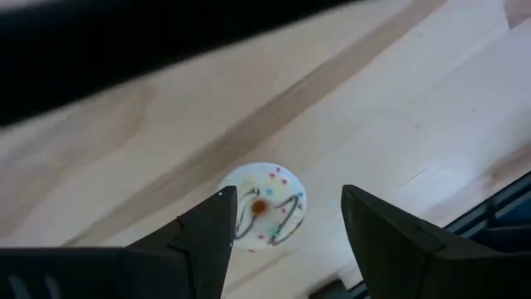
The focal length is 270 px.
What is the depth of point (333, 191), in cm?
15.6
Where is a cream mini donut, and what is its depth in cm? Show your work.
Location: (264, 217)
Opposite edges: (255, 163), (277, 245)
Size in the image = sqrt((277 - 255)^2 + (245 - 163)^2) = 85 px
Actual size: about 4.8 cm
Distance = focal length * actual size / size in the image = 270 * 4.8 / 85 = 15.2 cm
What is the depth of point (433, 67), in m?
0.138
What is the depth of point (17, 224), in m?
0.136
